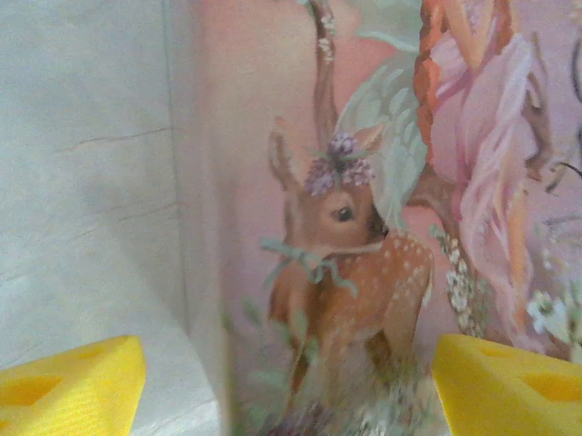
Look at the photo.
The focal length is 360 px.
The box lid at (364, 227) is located 0.038 m from the end effector's fingertips.
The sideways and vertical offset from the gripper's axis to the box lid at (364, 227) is 0.018 m right and 0.033 m up.
